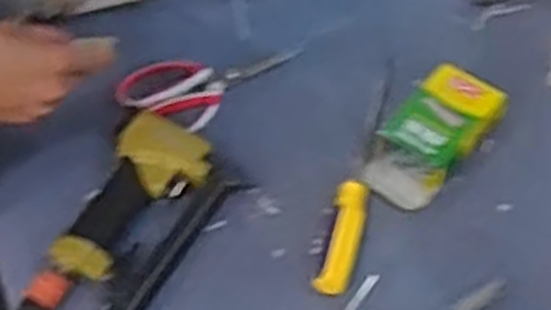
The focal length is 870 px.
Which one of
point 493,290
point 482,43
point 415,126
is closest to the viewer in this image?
point 493,290

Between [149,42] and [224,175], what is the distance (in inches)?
9.11

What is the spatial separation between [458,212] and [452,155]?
2.20 inches

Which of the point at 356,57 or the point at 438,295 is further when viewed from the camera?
the point at 356,57

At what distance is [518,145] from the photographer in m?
0.879

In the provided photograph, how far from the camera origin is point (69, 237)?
85.7 centimetres

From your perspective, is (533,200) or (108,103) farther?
(108,103)

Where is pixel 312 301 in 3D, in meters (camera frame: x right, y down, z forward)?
(0.034, 0.134, 0.795)

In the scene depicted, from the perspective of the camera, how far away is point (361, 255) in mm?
812

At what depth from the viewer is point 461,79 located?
0.907m

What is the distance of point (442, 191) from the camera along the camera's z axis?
0.851m

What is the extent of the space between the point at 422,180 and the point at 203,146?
224 mm

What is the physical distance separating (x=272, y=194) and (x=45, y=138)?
26.0 cm

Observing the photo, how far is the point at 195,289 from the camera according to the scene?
828 millimetres

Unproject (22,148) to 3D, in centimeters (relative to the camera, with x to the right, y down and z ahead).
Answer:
(-25.8, -0.6, 96.0)

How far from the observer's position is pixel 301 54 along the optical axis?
1009 mm

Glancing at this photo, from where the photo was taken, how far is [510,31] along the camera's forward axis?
0.989 metres

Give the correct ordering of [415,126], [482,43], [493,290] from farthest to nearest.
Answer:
1. [482,43]
2. [415,126]
3. [493,290]

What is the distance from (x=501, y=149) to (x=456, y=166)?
0.053m

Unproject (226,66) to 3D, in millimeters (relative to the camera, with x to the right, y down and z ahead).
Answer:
(-53, -99, 1010)

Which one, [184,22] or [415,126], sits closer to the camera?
[415,126]

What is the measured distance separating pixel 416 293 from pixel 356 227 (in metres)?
0.089

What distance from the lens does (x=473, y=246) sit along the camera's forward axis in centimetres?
80.4
